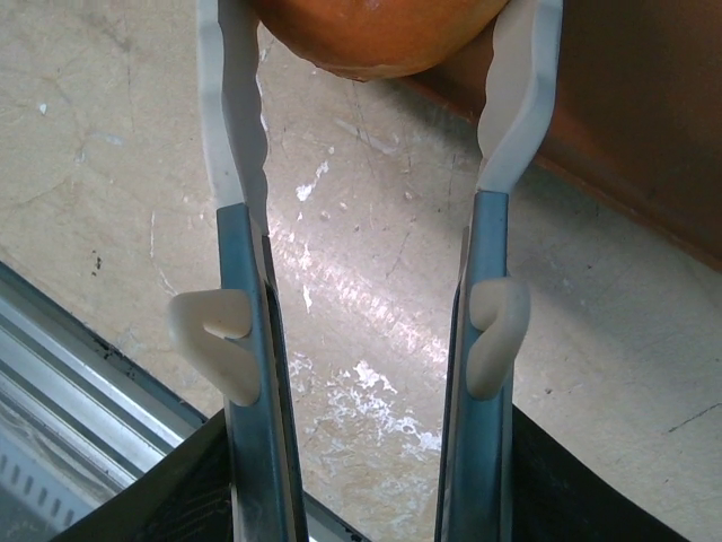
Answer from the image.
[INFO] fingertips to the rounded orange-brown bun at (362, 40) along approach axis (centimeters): 4.1
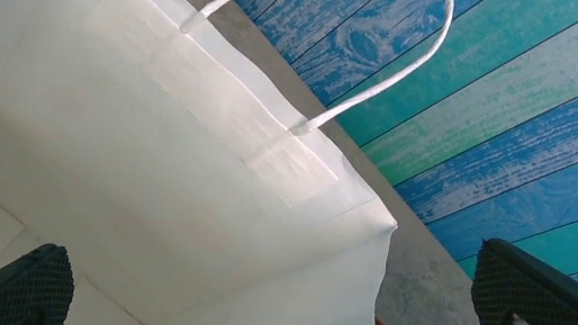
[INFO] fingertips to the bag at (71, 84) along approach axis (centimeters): 15.4
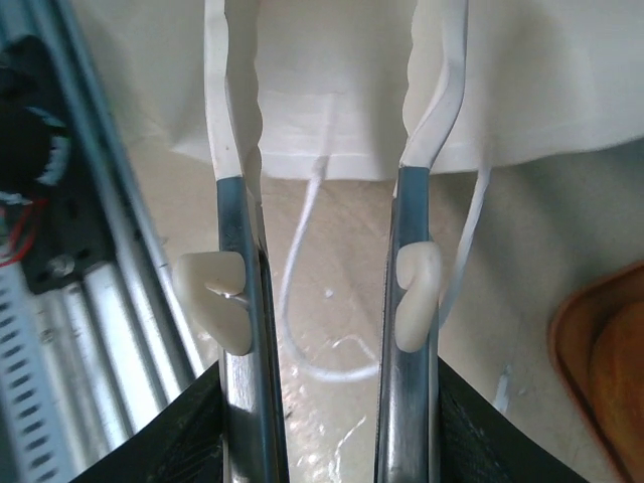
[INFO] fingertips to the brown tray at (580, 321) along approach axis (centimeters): 9.2
